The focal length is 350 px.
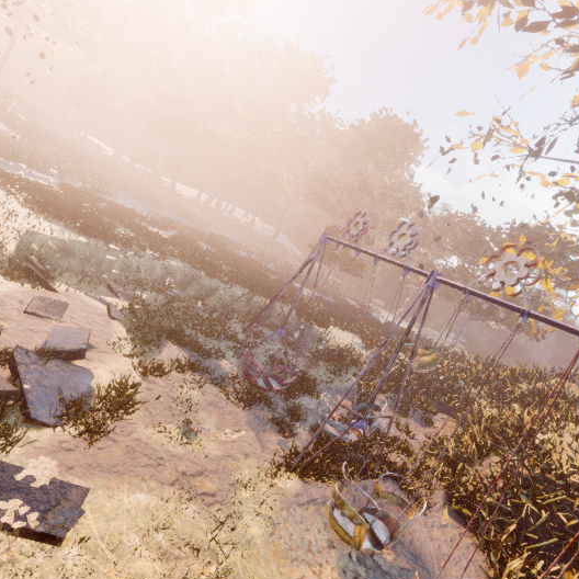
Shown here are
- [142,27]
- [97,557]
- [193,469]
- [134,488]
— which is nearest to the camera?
[97,557]

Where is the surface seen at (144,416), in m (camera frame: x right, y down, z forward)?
(-3.63, 3.13, 8.99)

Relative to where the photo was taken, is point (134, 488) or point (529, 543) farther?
point (529, 543)

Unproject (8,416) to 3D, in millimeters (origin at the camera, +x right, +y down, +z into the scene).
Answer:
(-5430, 2418, 6952)

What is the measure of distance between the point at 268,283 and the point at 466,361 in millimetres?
16554

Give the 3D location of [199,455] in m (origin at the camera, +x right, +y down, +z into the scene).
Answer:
(-2.10, 3.82, 8.40)

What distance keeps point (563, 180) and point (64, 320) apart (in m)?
24.7

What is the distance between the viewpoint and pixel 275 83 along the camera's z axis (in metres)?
60.0

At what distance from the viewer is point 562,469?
11003 mm

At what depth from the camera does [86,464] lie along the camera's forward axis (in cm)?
676

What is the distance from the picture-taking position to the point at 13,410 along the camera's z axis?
23.4 feet

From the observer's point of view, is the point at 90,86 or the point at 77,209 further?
the point at 90,86

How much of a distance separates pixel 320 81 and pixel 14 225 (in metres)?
62.4

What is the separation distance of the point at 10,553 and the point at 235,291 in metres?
17.4

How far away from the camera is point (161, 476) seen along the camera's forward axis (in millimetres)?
7298

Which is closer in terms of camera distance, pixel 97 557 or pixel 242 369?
pixel 97 557

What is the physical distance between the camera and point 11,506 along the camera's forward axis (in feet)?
17.7

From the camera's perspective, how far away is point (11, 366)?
7909mm

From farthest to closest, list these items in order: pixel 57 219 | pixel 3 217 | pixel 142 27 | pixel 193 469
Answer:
1. pixel 142 27
2. pixel 57 219
3. pixel 3 217
4. pixel 193 469

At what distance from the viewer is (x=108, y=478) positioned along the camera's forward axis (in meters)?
6.69

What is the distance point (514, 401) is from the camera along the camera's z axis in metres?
19.8

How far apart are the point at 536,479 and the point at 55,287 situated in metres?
17.4

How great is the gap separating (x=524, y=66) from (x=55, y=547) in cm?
2433
